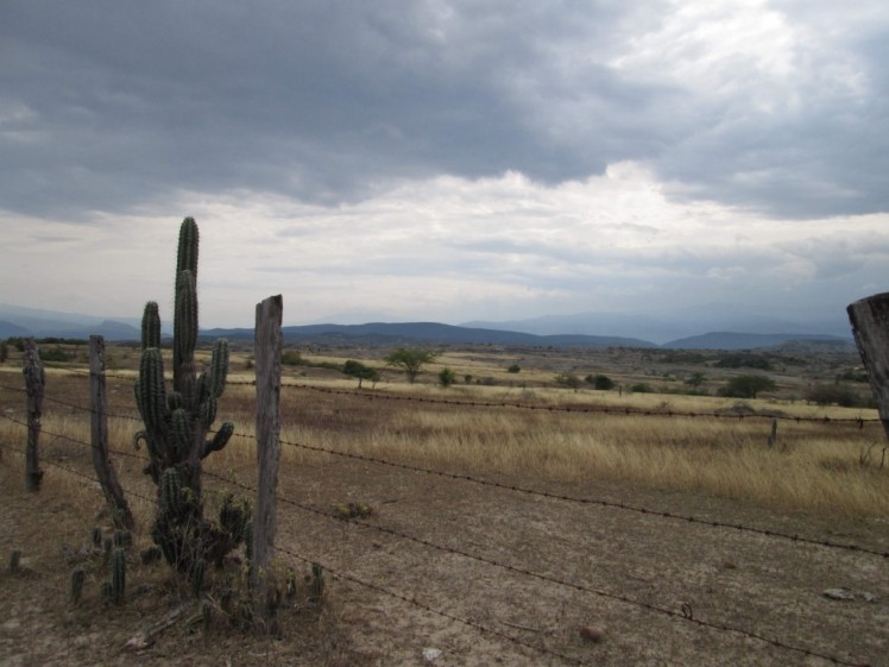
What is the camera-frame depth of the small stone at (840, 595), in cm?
636.7
